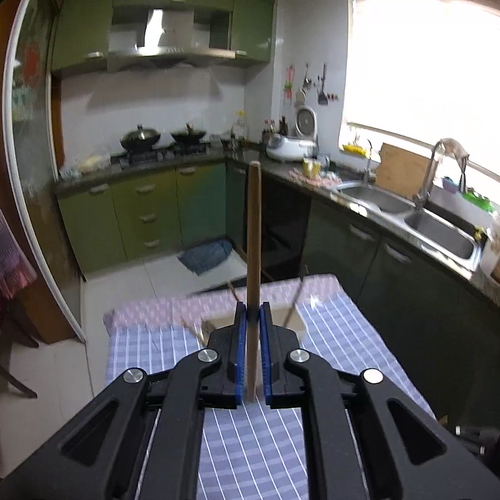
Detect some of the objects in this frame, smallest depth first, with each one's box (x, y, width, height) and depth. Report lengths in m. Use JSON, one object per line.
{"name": "stainless steel sink", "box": [404, 210, 73, 50], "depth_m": 0.881}
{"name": "stainless steel sink", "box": [336, 183, 78, 31], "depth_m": 1.065}
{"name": "wooden cutting board", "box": [375, 143, 55, 57], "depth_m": 1.114}
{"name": "black wok", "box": [120, 125, 40, 28], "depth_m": 1.432}
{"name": "white rice cooker", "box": [266, 106, 51, 56], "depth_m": 1.487}
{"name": "black wok", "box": [170, 128, 37, 18], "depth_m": 1.615}
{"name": "dark blue floor mat", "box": [178, 238, 54, 37], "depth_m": 1.914}

